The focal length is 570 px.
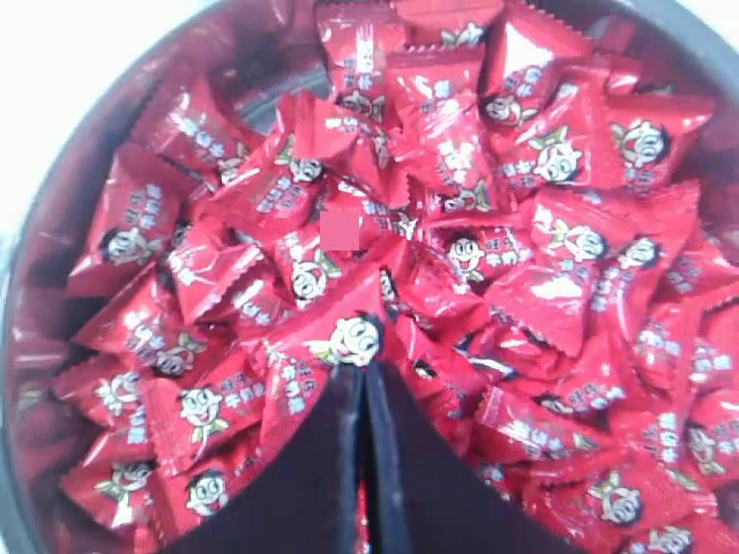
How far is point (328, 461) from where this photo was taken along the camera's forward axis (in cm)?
7.9

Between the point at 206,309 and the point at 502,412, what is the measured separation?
9.1 centimetres

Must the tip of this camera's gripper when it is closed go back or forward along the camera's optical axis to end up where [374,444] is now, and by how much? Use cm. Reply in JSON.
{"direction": "back", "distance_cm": 3.2}

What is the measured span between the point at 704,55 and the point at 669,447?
0.356 ft

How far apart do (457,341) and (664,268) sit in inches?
2.43

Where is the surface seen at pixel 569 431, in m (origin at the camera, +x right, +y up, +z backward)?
(0.057, -0.051, -0.163)

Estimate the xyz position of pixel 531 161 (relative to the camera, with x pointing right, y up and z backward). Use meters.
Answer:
(0.047, 0.026, -0.164)

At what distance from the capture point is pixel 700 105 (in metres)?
0.16

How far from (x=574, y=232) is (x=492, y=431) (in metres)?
0.06

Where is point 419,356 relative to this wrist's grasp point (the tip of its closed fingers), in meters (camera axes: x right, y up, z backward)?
(0.015, 0.002, -0.044)

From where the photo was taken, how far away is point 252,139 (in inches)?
6.84

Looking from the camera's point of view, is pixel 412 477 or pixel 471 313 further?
pixel 471 313

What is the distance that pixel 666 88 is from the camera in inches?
6.37

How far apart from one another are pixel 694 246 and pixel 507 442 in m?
0.08

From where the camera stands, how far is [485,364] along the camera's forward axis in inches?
6.71

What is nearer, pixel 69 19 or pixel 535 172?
pixel 535 172

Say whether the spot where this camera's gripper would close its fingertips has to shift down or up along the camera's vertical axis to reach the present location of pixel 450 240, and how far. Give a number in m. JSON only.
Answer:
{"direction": "up", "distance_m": 0.035}

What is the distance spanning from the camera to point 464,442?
164mm

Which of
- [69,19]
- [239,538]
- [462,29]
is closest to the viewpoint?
[239,538]

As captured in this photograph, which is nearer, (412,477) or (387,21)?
(412,477)

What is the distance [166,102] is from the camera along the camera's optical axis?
0.16 m

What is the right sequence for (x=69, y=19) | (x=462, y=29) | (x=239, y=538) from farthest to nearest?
(x=69, y=19) → (x=462, y=29) → (x=239, y=538)

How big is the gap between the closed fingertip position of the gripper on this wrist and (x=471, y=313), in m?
0.06

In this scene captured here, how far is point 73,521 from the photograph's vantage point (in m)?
0.16

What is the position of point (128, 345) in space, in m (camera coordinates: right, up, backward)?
(-0.069, -0.027, -0.166)

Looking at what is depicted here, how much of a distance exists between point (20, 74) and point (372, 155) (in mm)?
122

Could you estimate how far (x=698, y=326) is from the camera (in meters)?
0.17
